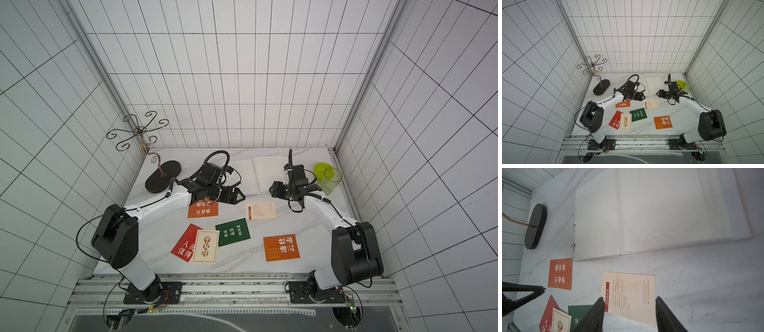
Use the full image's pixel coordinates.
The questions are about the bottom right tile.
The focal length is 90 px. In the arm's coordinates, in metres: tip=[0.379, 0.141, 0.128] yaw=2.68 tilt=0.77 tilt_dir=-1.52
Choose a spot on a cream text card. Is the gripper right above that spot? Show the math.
Cream text card: pixel (629, 295)
Spot straight below the gripper: (652, 285)
Offset right in the picture ≈ -0.054 m
Offset up in the picture ≈ -0.026 m
Picture right, in the arm's axes = (cos(yaw), sin(yaw)) = (cos(2.68), sin(2.68)) = (-0.895, 0.445)
Picture up, in the arm's axes = (-sin(yaw), cos(yaw)) = (-0.445, -0.895)
Move = offset right × picture right + offset up × picture up = -0.054 × (-0.895, 0.445) + (-0.026) × (-0.445, -0.895) = (0.060, -0.001) m
Target = tip + move = (0.379, 0.141) + (0.060, -0.001) = (0.439, 0.140) m
Distance to move = √(0.060² + (-0.001)²) = 0.060 m
Lined up (within 0.02 m)? 0.060 ≥ 0.02, so no
